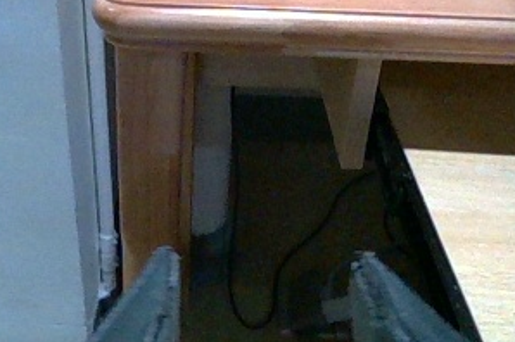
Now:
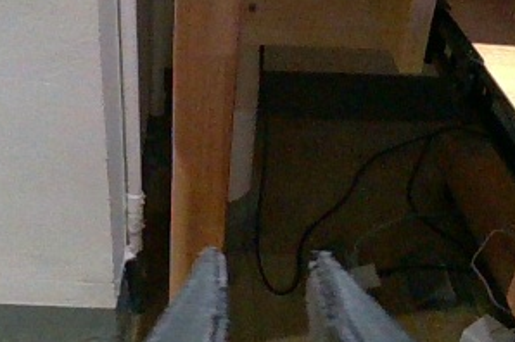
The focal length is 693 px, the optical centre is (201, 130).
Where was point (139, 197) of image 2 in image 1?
[112, 237]
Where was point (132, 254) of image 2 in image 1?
[105, 292]
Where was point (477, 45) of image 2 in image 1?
[411, 153]
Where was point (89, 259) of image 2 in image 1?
[60, 303]
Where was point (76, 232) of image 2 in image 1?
[47, 277]
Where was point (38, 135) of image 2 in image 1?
[6, 186]
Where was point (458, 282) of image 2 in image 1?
hidden
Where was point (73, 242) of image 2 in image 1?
[44, 287]
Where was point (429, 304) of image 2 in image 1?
hidden
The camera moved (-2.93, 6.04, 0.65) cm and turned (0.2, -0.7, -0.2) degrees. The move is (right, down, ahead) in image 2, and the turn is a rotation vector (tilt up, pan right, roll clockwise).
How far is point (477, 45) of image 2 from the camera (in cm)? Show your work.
In image 1: (411, 153)
Lens distortion: small
With the camera's turn undone = (411, 153) rotated by (-0.2, 0.7, 0.2) degrees = (420, 156)
Shift in y = 156 - 45 = 111 px
Pixels from centre = 156 - 130 = 26 px
Depth = (focal length * move down - pixels from centre * move ahead) / shift = (693 * 6.04 - 26 * 0.65) / 111 = (4185.72 - 16.9) / 111 = 4168.82 / 111 = 37.6 cm
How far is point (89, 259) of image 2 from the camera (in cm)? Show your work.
In image 1: (60, 303)
Lens distortion: small
With the camera's turn undone = (60, 303) rotated by (-0.2, 0.7, 0.2) degrees = (68, 305)
Shift in y = 305 - 259 = 46 px
Pixels from centre = 305 - 130 = 175 px
Depth = (focal length * move down - pixels from centre * move ahead) / shift = (693 * 6.04 - 175 * 0.65) / 46 = (4185.72 - 113.75) / 46 = 4071.97 / 46 = 88.5 cm
